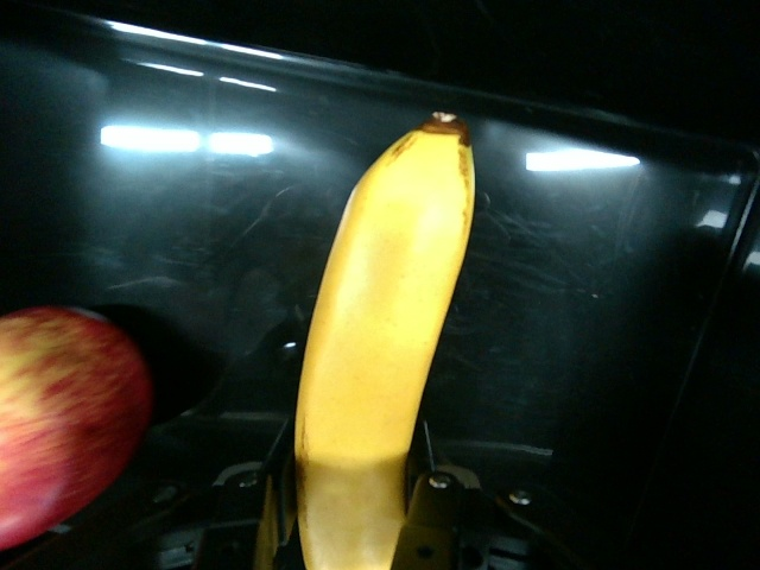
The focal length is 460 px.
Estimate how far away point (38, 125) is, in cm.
17.4
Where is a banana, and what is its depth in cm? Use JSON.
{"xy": [397, 254], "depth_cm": 11.6}
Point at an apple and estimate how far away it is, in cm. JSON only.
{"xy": [75, 377], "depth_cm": 13.9}
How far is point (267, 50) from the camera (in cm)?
16.2
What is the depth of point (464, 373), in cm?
17.9
